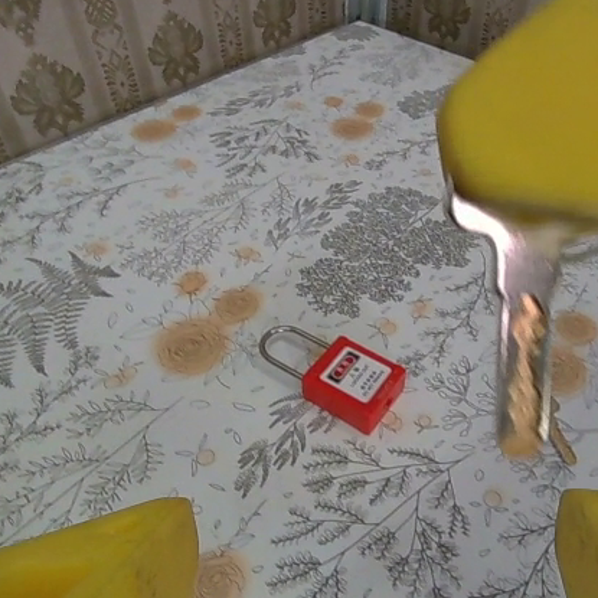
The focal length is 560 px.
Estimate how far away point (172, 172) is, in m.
0.468
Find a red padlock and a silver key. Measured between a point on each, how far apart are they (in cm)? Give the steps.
Red padlock: at (352, 384), depth ≈ 30.3 cm
Silver key: at (522, 359), depth ≈ 8.3 cm
Difference across the image ≈ 4.2 cm
Depth difference = 30.3 - 8.3 = 22.0 cm
Straight-line distance = √(difference across the image² + depth difference²) = √(4.2² + 22.0²) = 22.4 cm
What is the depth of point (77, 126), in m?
0.538
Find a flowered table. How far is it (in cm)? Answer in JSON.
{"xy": [71, 273], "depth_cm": 38.2}
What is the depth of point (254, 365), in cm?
33.5
